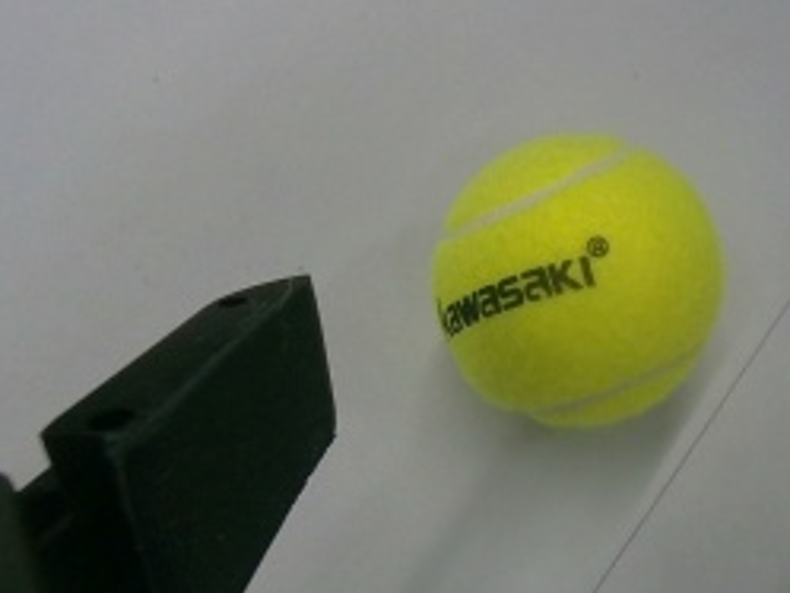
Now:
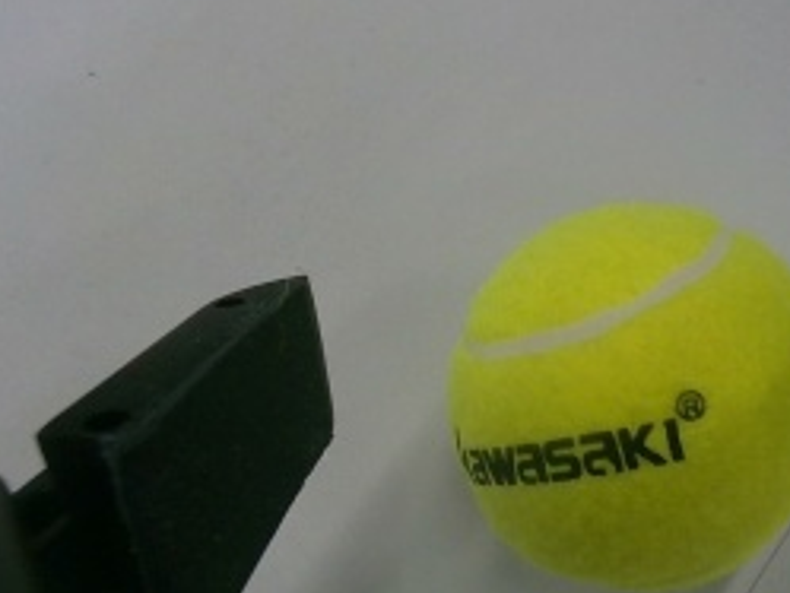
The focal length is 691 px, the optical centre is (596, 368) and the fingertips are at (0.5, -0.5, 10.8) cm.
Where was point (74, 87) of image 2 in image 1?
[141, 90]
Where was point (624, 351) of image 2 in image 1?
[551, 212]
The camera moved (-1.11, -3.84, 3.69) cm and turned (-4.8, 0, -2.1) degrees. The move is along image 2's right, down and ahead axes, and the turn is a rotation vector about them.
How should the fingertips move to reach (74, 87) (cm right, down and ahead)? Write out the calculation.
Match in image 1: (141, 90)
Lens distortion: small
Without the rotation = (141, 90) rotated by (4.8, 0, 2.1) degrees = (135, 3)
Shift in y = 3 − 87 = -84 px
Pixels from centre = 3 − 368 = -365 px
Depth = (focal length × move down − pixels from centre × move ahead) ÷ shift = (691 × (-3.84) − (-365) × 3.69) ÷ (-84) = (-2653.44 − (-1346.85)) ÷ (-84) = -1306.59 ÷ (-84) = 15.6 cm
Right of the camera ≈ -12.0 cm
Down from the camera ≈ -6.4 cm
From the fingertips = (right, down, depth) − fingertips = (-12.0, -6.4, 15.6) − (0.5, -0.5, 10.8) = (-12.5, -5.9, 4.8) cm
If I closed now, would that point be between the fingertips? no
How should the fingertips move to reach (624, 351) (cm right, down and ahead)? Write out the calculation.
Match in image 1: (551, 212)
Lens distortion: small
Without the rotation = (551, 212) rotated by (4.8, 0, 2.1) degrees = (557, 148)
Shift in y = 148 − 351 = -203 px
Pixels from centre = 148 − 368 = -220 px
Depth = (focal length × move down − pixels from centre × move ahead) ÷ shift = (691 × (-3.84) − (-220) × 3.69) ÷ (-203) = (-2653.44 − (-811.8)) ÷ (-203) = -1841.64 ÷ (-203) = 9.1 cm
Right of the camera = (x − centre x) × depth ÷ focal length = (624 − 596) × 9.1 ÷ 691 = 0.4 cm
Down from the camera = (y − centre y) × depth ÷ focal length = (351 − 368) × 9.1 ÷ 691 = -0.2 cm
From the fingertips = (right, down, depth) − fingertips = (0.4, -0.2, 9.1) − (0.5, -0.5, 10.8) = (-0.1, 0.3, -1.7) cm
If I closed now, would that point be between the fingertips? yes
